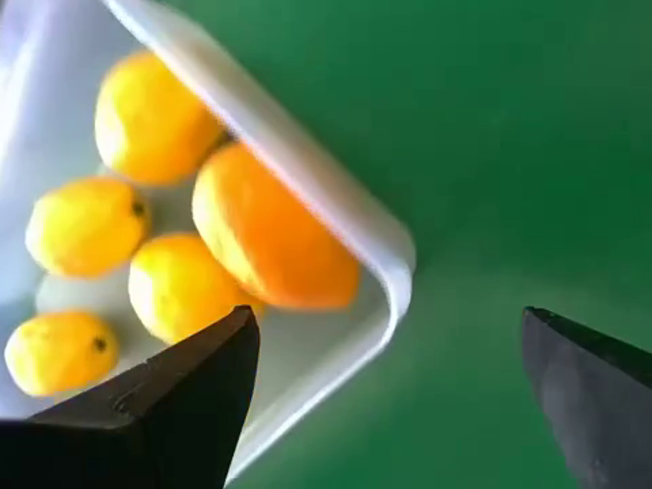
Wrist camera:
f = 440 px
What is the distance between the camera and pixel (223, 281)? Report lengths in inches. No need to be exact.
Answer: The camera is 7 in from pixel (223, 281).
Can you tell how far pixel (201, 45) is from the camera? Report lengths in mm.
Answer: Around 207 mm.
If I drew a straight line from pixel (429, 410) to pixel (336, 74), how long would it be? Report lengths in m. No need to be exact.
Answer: My estimate is 0.16 m.
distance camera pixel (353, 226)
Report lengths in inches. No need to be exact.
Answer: 7 in from the camera.
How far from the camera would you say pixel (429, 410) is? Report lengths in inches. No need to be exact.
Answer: Roughly 8 in from the viewpoint.
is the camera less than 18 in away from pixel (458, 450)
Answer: yes
